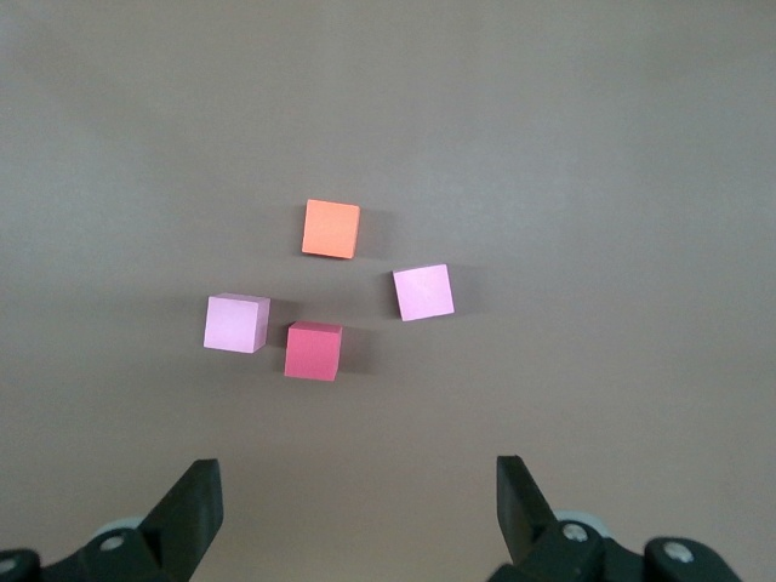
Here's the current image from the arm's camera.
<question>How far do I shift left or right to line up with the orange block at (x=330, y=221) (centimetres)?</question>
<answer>5.6 cm left or so.</answer>
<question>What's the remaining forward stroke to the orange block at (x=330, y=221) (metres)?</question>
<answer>Looks like 0.394 m.</answer>
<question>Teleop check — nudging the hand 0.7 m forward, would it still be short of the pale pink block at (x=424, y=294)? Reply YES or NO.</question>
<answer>NO.</answer>
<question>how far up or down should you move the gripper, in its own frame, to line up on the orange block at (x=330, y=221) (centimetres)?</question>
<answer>Move 9.8 cm up.</answer>
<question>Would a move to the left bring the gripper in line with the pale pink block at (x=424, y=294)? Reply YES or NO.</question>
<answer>NO.</answer>
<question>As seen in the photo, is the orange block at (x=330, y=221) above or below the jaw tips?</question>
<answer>The orange block at (x=330, y=221) appears above the jaw tips in the photo.</answer>
